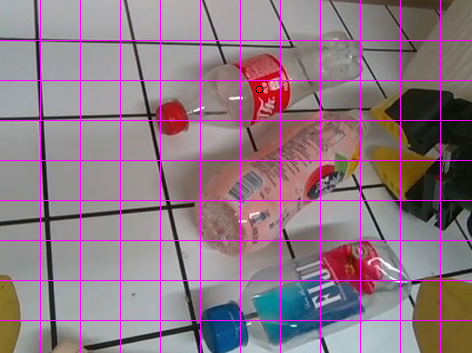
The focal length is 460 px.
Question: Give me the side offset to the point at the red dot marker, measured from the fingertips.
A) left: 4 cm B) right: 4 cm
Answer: B) right: 4 cm

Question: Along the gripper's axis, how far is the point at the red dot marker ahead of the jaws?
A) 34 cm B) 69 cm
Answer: A) 34 cm

